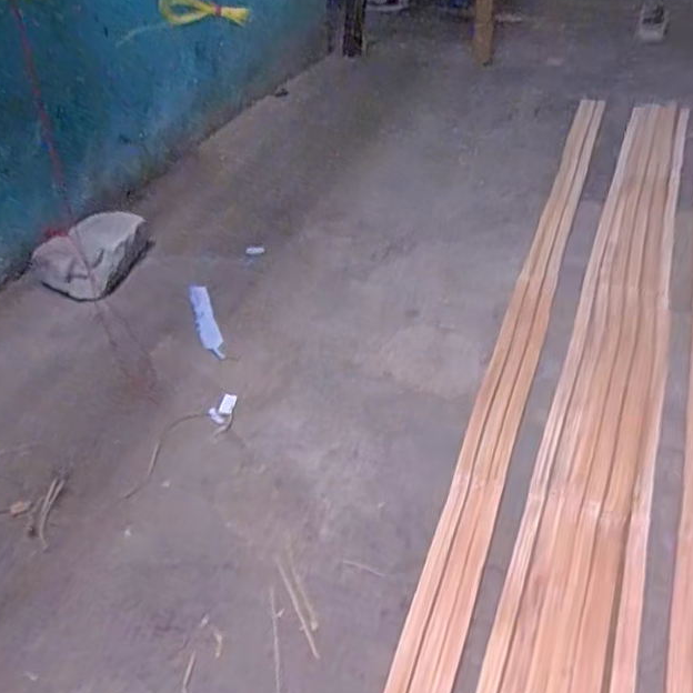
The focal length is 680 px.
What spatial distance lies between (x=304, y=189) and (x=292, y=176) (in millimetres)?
81

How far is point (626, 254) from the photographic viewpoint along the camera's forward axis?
48.06 inches

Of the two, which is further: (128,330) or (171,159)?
(171,159)

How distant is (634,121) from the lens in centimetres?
165.3

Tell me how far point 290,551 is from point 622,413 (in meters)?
0.478

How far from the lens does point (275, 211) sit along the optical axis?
1.403m

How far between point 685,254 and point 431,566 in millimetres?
790

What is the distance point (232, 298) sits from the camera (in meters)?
1.170

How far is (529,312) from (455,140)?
718mm

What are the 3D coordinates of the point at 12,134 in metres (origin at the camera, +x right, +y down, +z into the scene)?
(-0.553, -0.351, 1.113)

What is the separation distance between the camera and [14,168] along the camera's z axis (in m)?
1.144

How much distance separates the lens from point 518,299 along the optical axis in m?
1.134

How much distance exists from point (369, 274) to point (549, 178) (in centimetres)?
54.8

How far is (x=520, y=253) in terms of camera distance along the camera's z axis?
124.9 centimetres

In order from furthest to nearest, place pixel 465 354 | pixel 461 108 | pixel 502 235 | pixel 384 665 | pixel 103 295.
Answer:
pixel 461 108 → pixel 502 235 → pixel 103 295 → pixel 465 354 → pixel 384 665

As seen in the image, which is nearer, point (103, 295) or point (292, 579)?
point (292, 579)

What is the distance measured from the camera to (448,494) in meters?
0.829

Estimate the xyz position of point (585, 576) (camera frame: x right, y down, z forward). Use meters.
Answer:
(0.257, 0.248, 0.732)

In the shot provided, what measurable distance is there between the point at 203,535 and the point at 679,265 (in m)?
0.911

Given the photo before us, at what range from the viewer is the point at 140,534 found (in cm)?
79.8

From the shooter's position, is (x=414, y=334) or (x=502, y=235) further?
(x=502, y=235)

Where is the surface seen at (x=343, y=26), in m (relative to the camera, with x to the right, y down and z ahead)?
(-0.009, -1.001, 2.120)

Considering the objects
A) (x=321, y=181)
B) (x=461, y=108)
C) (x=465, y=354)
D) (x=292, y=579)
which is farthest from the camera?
(x=461, y=108)
